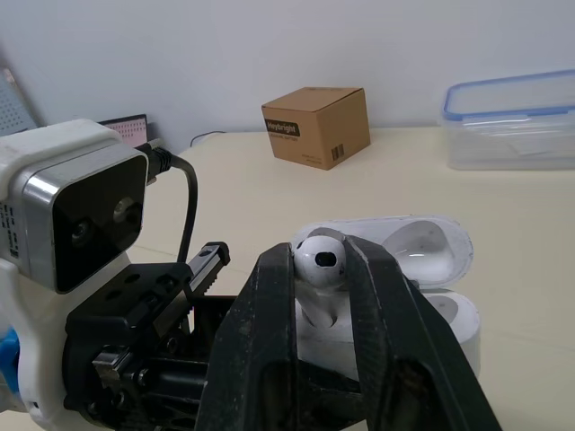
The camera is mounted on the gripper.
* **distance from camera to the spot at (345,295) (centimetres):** 10
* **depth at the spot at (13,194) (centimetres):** 9
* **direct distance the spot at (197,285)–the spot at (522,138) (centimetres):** 41
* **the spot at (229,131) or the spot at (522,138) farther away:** spot at (229,131)
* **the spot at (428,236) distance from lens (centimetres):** 10
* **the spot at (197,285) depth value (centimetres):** 15
